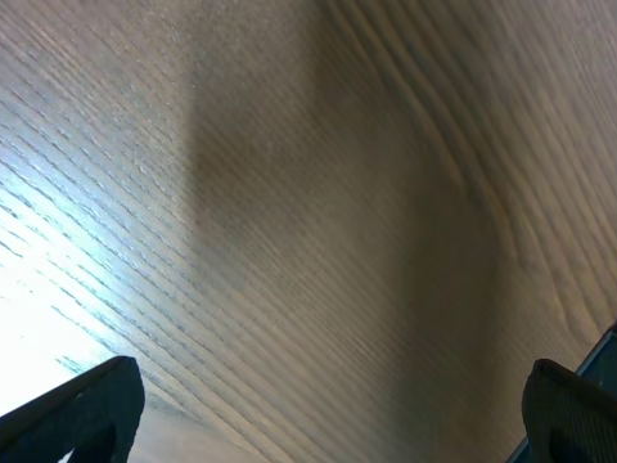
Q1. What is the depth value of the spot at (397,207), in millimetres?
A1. 220 millimetres or so.

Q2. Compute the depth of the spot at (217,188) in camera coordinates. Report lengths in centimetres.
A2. About 19.1 centimetres.

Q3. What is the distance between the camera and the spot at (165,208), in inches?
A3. 7.3 inches or so.

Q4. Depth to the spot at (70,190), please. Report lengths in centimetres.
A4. Roughly 17.4 centimetres.

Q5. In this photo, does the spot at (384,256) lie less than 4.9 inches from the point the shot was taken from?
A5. No.

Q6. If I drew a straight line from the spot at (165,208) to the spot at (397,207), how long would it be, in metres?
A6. roughly 0.115 metres

